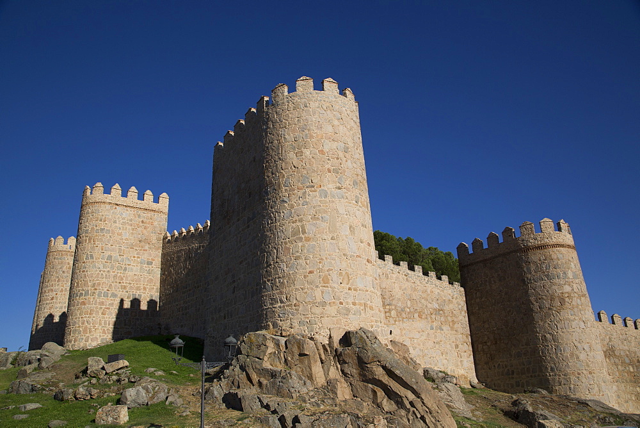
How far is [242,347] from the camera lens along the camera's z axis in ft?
43.9

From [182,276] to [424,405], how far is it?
16.3 m

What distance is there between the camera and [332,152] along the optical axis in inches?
611

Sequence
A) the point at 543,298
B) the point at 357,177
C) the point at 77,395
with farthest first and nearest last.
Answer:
1. the point at 543,298
2. the point at 357,177
3. the point at 77,395

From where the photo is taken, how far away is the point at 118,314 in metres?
24.6

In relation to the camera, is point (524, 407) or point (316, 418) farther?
point (524, 407)

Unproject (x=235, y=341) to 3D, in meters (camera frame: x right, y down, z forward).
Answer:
(-2.08, 3.11, 12.40)

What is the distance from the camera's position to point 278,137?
52.7ft

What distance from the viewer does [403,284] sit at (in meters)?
22.1

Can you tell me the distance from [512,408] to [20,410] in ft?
47.3

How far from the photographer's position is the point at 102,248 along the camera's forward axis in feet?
82.8

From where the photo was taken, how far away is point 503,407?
17109mm

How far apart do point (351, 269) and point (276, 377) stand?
11.9 ft

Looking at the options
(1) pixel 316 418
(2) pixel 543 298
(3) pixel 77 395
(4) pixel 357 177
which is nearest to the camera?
(1) pixel 316 418

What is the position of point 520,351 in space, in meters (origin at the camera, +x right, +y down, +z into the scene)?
(9.10, 6.25, 23.05)

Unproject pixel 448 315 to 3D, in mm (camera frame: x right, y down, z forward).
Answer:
(6106, 4803, 23984)

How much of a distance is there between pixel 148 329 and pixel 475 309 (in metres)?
16.4

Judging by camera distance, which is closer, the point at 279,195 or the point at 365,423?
the point at 365,423

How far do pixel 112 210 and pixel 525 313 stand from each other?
20877 millimetres

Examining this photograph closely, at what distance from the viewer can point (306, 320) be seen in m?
13.6

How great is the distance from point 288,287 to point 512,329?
14.1 m

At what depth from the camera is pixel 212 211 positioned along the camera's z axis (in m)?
20.0
